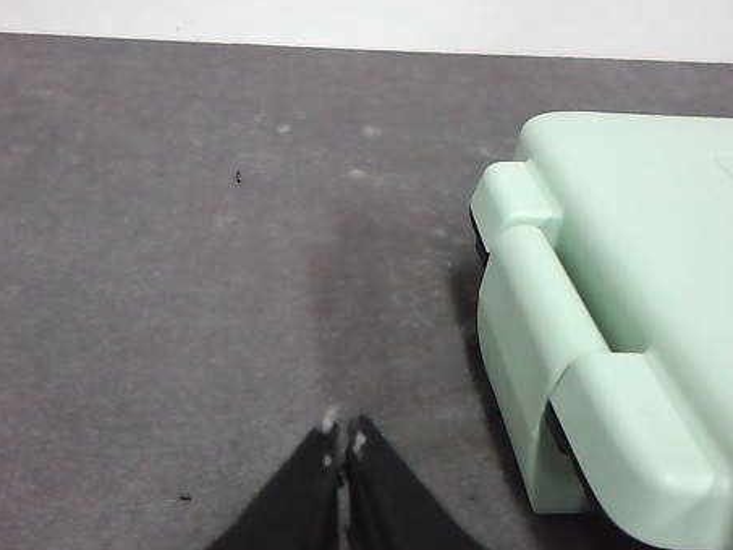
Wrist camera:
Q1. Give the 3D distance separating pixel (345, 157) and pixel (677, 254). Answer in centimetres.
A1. Around 28.0 centimetres

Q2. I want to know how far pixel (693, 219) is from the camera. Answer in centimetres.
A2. Around 26.0 centimetres

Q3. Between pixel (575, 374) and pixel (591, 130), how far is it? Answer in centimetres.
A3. Around 15.3 centimetres

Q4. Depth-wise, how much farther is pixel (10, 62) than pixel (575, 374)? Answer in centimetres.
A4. Around 37.5 centimetres

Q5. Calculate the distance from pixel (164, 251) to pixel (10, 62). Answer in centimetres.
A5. Around 32.3 centimetres

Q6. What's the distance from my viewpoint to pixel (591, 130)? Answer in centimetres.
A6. Around 32.6 centimetres

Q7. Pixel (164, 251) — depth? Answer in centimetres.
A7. Around 37.3 centimetres

